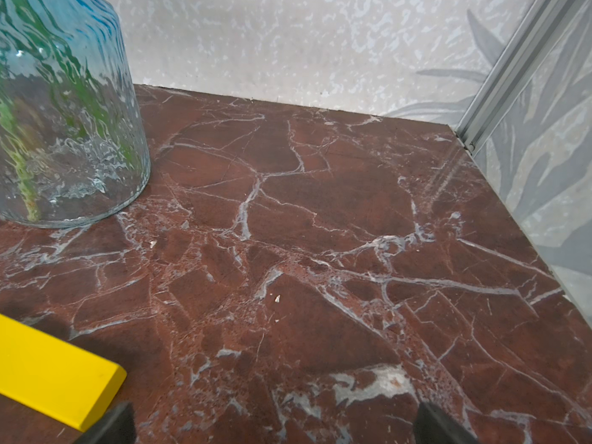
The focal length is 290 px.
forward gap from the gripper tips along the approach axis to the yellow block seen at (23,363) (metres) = 0.05
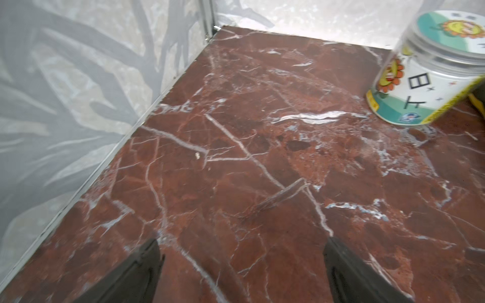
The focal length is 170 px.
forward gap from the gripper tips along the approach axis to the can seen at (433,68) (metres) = 0.11
